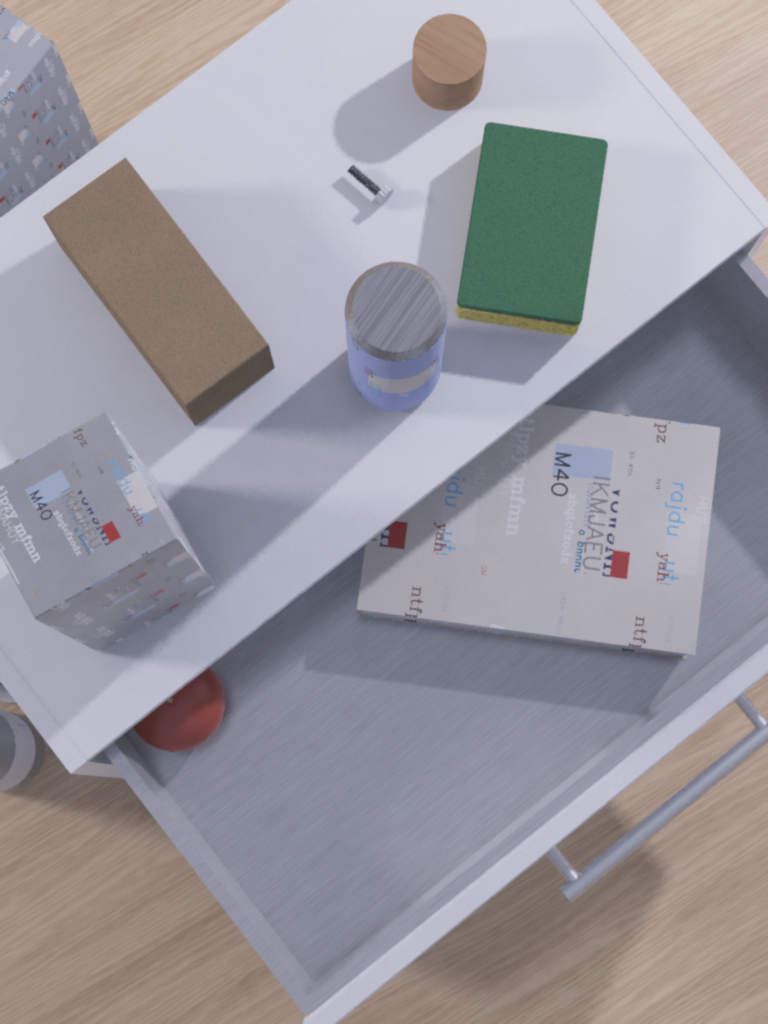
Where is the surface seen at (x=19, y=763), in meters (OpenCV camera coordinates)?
(-0.259, 0.178, 1.354)

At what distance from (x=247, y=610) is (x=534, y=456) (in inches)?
8.53

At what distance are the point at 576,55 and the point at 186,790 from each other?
508 mm

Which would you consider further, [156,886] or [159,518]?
[156,886]

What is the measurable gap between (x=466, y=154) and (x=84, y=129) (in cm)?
37.2

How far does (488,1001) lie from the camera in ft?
4.649

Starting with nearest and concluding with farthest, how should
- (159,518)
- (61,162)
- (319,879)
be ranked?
(159,518) < (319,879) < (61,162)

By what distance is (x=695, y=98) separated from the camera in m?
1.522

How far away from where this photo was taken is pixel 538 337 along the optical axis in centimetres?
111.3

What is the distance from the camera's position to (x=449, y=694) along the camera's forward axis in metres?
1.198

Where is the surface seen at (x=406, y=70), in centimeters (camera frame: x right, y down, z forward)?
(1.3, -26.3, 113.7)

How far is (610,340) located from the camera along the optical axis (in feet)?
3.650

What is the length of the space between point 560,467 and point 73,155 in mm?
461

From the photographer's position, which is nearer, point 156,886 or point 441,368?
point 441,368

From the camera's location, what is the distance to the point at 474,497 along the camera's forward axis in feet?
3.877

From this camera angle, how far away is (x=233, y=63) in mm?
1138

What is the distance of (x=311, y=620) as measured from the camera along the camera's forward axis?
120.5 cm
